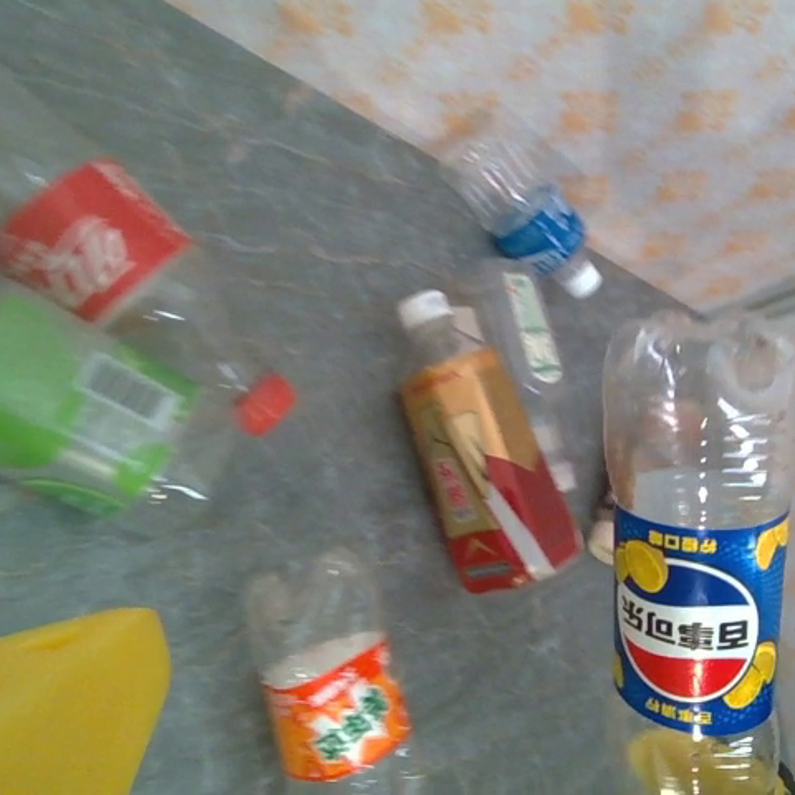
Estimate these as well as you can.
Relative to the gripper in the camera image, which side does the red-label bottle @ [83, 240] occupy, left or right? Left
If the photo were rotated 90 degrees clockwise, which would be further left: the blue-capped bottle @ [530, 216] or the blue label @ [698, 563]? The blue label
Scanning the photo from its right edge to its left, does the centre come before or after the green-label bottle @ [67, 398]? Before
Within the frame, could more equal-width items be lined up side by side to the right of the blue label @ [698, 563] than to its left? No
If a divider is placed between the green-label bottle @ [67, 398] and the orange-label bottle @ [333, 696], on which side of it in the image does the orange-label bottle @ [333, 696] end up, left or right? Right
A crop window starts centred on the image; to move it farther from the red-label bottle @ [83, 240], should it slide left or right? Right
